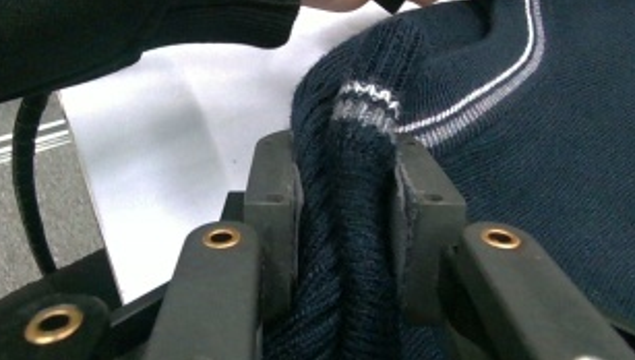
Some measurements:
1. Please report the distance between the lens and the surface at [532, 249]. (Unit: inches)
2.9 inches, roughly.
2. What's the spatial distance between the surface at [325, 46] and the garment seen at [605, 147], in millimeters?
Estimated: 151 millimeters.
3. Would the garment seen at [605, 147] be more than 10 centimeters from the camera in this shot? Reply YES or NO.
YES
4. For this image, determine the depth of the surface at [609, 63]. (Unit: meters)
It's roughly 0.228 meters from the lens.
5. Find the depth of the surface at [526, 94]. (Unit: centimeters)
Close to 20.1 centimeters.
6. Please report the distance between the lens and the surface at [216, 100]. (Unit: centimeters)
22.5 centimeters.
